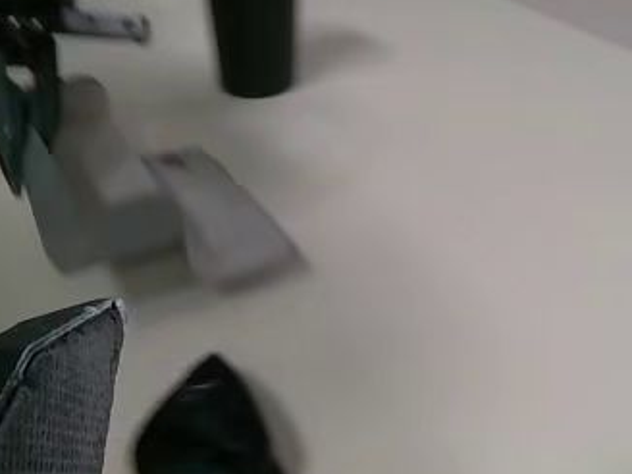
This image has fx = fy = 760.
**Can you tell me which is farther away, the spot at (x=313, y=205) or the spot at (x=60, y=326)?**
My answer is the spot at (x=313, y=205).

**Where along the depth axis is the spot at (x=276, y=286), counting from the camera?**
369 millimetres from the camera.

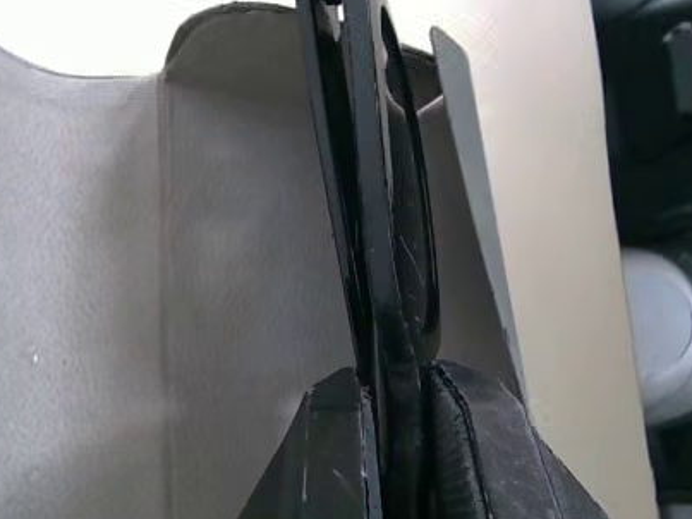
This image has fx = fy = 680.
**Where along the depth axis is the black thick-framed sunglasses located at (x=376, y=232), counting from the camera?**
86 millimetres from the camera.

